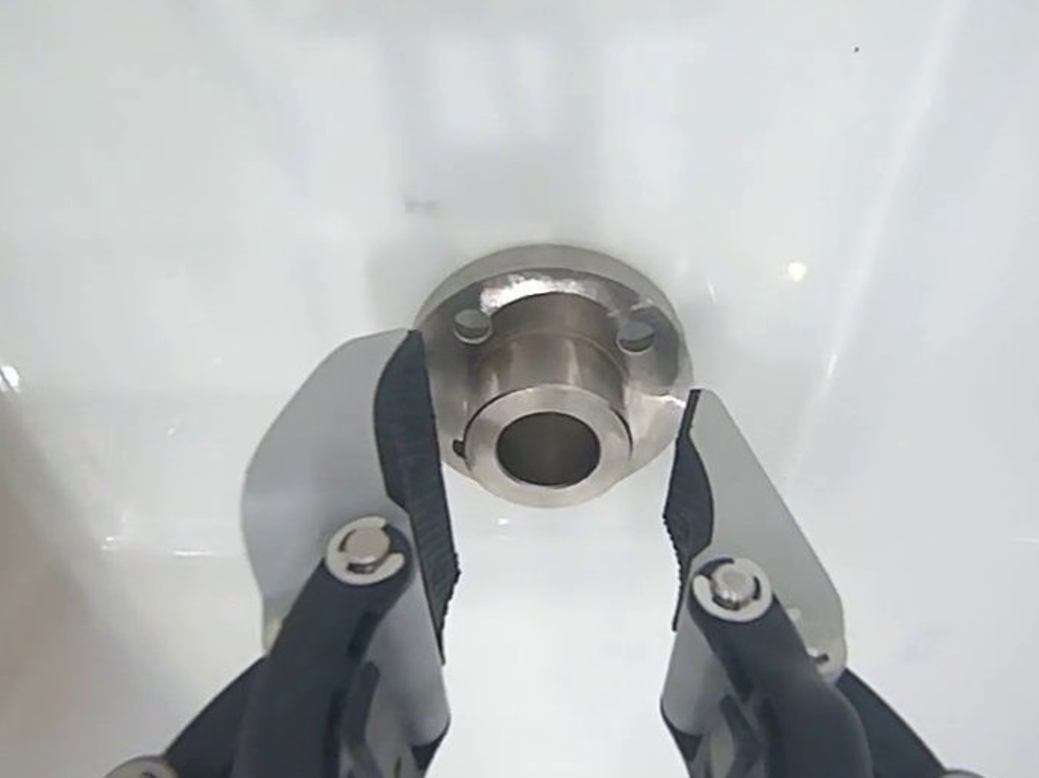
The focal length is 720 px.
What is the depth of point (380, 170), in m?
0.119
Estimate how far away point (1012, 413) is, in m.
0.155
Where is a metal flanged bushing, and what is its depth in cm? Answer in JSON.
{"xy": [556, 354], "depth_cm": 12.2}
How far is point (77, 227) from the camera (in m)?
0.123
